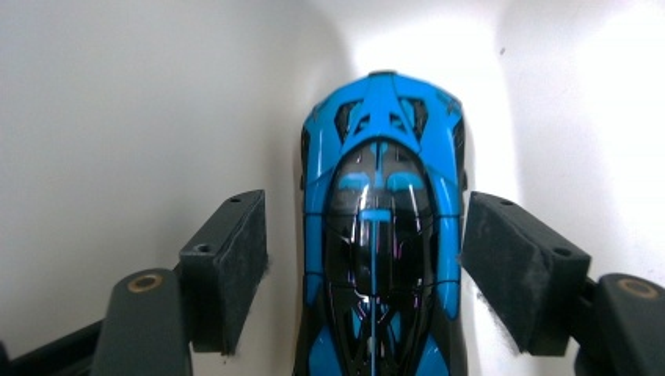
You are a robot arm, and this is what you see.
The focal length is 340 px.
Please tell me the depth of the spot at pixel (234, 21) as seen from the camera. (in cm) Roughly is fine.
19
Has the spot at pixel (452, 307) got more than 7 centimetres of space between it and the camera? Write 1 for yes and 0 for no.
1
What's the depth of the blue toy car located at (380, 235) in this frame in cm? Roughly is fine.
13
Not the pixel distance, the real one: how far is the blue toy car located at (380, 235) from the spot at pixel (234, 21) in cm? Roughly is fine.
15
Report the point-to-point distance between the spot at pixel (576, 138) and the spot at pixel (452, 307). (in cm) Roughly is fine.
9
Measured from the camera, is the spot at pixel (173, 79) farther than the spot at pixel (421, 21)? Write 1 for yes and 0 for no.
1
